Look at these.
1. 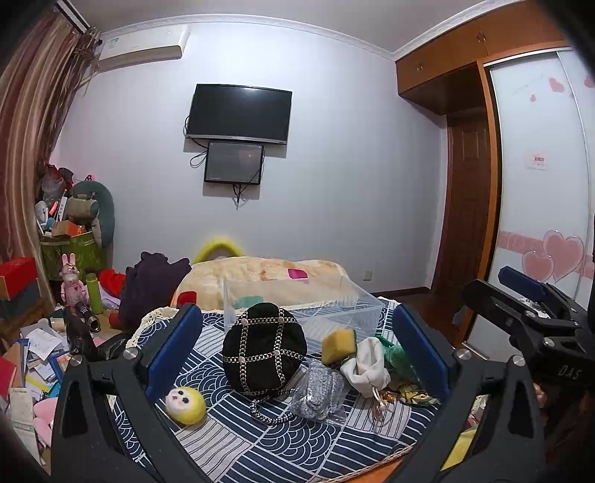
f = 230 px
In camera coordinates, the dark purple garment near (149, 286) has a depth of 0.671 meters.
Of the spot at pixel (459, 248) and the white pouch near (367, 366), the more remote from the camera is the spot at pixel (459, 248).
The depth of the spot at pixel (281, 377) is 0.234 meters.
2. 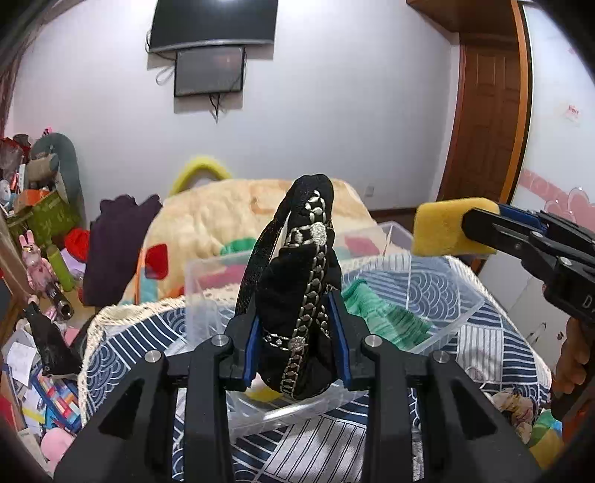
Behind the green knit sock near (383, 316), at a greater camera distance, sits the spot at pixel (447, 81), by 1.201 meters.
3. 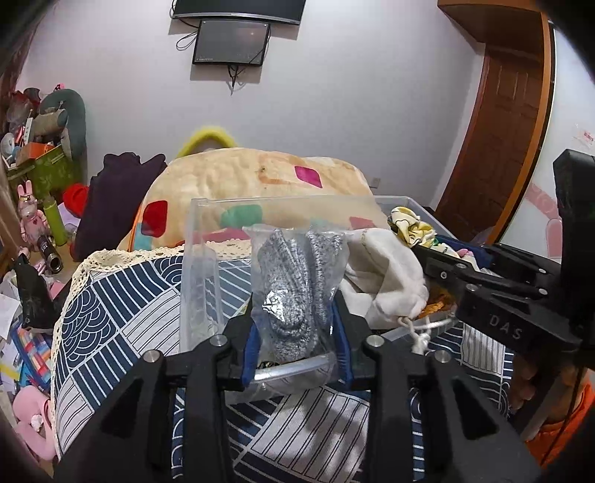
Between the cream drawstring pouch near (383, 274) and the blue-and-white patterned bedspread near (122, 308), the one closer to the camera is the cream drawstring pouch.
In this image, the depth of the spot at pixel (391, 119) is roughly 1.444 meters.
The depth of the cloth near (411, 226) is 0.157 meters.
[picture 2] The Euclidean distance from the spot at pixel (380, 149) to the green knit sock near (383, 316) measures 1.724 meters.
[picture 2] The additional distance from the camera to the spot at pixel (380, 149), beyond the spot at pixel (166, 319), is 1.396 meters.
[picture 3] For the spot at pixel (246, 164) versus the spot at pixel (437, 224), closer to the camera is the spot at pixel (437, 224).
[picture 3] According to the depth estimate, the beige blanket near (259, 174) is 0.609 meters from the camera.
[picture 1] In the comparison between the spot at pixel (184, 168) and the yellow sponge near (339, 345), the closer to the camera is the yellow sponge near (339, 345).
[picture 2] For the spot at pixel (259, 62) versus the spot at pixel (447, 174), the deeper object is the spot at pixel (447, 174).
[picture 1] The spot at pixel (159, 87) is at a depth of 1.217 meters.
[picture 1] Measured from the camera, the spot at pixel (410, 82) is 1.562 meters away.
